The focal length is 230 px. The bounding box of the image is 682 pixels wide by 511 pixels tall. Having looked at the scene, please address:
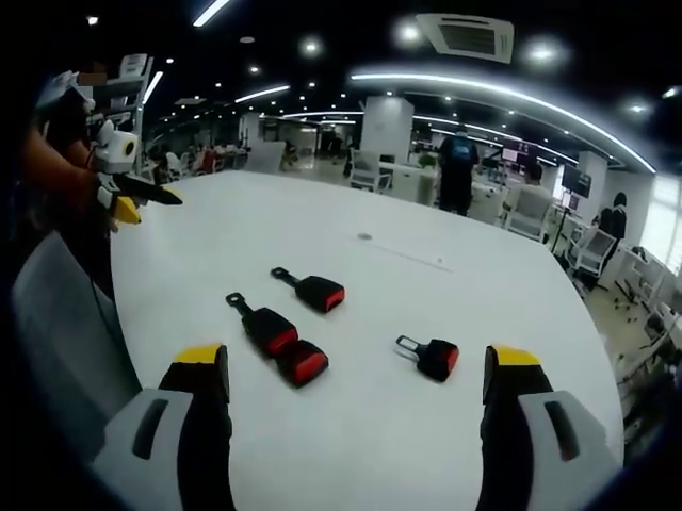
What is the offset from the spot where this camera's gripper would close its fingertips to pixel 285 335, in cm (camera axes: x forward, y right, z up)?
(13.5, -8.2, -4.2)

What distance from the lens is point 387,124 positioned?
4.025 meters

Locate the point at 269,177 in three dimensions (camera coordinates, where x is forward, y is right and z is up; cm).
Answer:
(152.0, -57.6, 55.5)

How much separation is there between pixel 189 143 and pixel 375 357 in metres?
6.567

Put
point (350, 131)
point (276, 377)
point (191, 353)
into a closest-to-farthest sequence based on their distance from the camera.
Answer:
point (191, 353)
point (276, 377)
point (350, 131)

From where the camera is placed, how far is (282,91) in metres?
4.357

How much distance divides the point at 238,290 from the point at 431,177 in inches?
116.68

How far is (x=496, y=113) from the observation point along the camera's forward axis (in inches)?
137.39

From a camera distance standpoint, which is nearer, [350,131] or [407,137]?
[407,137]

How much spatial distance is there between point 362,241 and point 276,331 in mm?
409

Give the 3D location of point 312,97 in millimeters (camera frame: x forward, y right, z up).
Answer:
(4511, -851, 3792)

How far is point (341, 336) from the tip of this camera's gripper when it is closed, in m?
0.192

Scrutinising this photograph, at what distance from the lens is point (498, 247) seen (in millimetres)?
711

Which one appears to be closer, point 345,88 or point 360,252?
point 360,252

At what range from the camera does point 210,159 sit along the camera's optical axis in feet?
12.783

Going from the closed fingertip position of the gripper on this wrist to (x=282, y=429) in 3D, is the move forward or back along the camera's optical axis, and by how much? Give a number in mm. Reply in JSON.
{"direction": "forward", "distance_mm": 46}

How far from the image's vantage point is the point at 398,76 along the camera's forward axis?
334.5 cm

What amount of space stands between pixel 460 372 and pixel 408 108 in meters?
4.797

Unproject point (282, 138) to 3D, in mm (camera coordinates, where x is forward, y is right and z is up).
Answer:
(5239, -1705, 3004)

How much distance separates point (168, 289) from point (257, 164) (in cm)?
151.2

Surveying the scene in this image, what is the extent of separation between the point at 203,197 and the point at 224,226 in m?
0.521

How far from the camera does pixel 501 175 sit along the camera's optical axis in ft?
9.882

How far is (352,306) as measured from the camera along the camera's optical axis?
372mm

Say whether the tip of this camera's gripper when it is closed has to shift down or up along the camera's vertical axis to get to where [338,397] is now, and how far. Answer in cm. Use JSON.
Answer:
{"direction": "down", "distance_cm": 10.2}

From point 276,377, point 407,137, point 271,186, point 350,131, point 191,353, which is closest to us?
point 191,353

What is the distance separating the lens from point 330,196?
1.093m

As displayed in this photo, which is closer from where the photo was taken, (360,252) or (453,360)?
(453,360)
